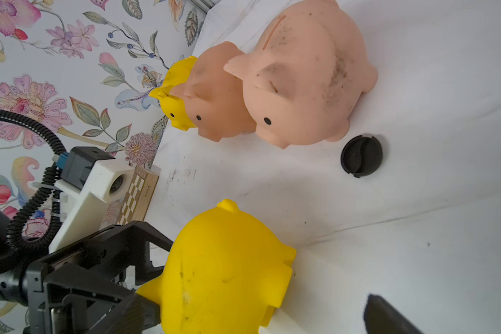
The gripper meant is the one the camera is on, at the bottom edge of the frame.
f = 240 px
Q: What's the approach-axis offset to the smudged pink piggy bank located at 305,73 from the fingertips? Use centimetres.
A: 12.6
Q: In the gripper's camera frame: up or down to point at the smudged pink piggy bank located at 305,73?
A: up
Q: How far does the arm still need to advance before the fingertips are even with the yellow piggy bank located at 220,287? Use centimetres.
A: 4.5
Q: Operator question: is the smudged pink piggy bank located at 305,73 to the gripper's left in this view?
A: nope
Q: which way to nudge the arm for the yellow piggy bank located at 220,287, left or right
A: left
